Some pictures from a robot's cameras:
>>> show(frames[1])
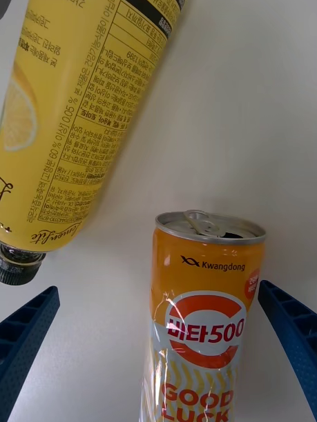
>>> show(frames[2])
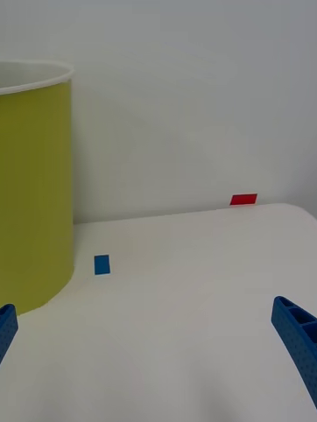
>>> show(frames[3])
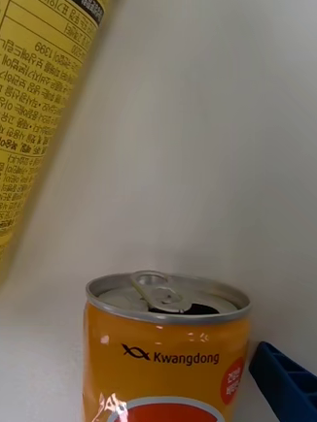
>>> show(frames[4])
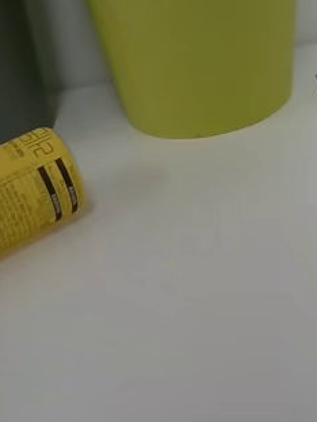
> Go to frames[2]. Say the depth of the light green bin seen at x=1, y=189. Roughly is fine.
Seen from the camera, the light green bin seen at x=1, y=189 lies at a depth of 0.27 m.
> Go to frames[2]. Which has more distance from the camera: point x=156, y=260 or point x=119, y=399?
Depth comparison of point x=119, y=399 and point x=156, y=260: the farther is point x=156, y=260.
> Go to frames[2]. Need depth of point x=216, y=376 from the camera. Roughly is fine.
The distance from the camera to point x=216, y=376 is 0.30 m.
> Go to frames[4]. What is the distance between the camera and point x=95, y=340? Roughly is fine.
Point x=95, y=340 sits 0.29 m from the camera.
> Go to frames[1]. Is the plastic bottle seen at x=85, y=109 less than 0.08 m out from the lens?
No.
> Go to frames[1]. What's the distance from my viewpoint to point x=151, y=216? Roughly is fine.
Point x=151, y=216 appears at a camera distance of 0.17 m.
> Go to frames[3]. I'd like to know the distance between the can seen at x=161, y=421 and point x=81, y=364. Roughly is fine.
Measured in 3D, the distance from the can seen at x=161, y=421 to point x=81, y=364 is 0.08 m.
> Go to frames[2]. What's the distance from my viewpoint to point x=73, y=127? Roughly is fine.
From the lens, point x=73, y=127 is about 0.44 m away.
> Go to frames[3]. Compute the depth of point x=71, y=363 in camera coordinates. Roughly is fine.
Measured from the camera, point x=71, y=363 is 0.17 m away.
